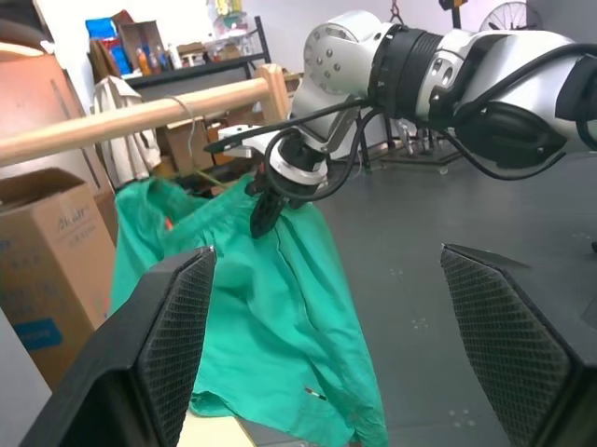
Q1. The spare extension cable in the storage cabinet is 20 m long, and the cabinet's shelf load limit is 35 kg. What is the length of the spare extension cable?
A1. The spare extension cable is 20 m long.

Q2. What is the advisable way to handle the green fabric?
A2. It should be grasped gently and lifted slowly so that it does not snag or stretch.

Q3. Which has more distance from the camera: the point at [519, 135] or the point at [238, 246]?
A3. Probably the point at [238, 246].

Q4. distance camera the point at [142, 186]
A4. Close to 38.6 cm.

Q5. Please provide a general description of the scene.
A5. The photo shows an indoor workspace with a dark grey floor, in which a white and black robotic arm reaches towards a piece of green fabric near a wooden rail. Two dark, textured gripper fingers frame the view from below. A cardboard box stands on the left, and a cluttered shelf is visible in the background.

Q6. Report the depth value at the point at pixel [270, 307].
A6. It's roughly 39.0 cm from the lens.

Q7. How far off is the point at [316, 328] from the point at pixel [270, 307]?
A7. Roughly 5.3 cm.

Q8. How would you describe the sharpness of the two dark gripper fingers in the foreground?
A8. Reasonably sharp, with visible surface texture.

